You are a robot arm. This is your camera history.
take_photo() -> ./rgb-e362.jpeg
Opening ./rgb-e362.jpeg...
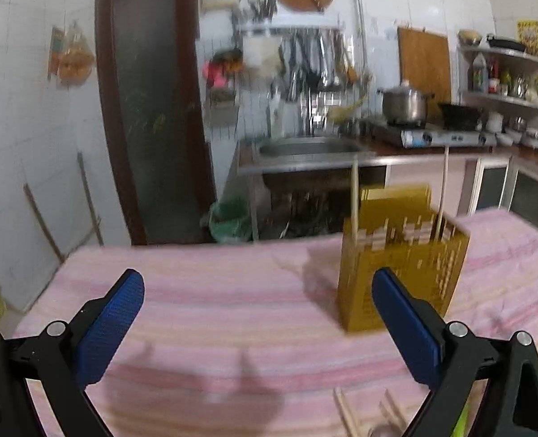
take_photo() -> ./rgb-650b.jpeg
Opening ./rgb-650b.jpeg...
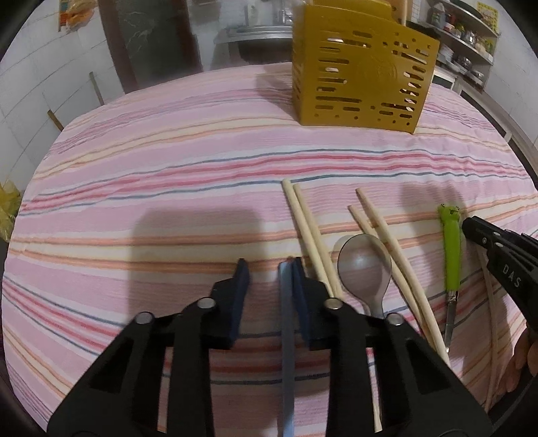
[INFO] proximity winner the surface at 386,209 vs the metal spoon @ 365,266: the metal spoon @ 365,266
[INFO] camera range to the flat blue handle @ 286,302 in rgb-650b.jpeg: 10.8 centimetres
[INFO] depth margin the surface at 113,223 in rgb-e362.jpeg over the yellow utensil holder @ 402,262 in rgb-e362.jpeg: 140.3 centimetres
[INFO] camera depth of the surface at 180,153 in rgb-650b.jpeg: 17.7 centimetres
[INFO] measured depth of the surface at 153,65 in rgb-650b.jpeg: 103.0 centimetres
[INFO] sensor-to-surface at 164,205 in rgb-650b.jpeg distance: 14.7 centimetres
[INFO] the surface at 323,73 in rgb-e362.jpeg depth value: 129.0 centimetres
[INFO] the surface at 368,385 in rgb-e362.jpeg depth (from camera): 24.9 centimetres
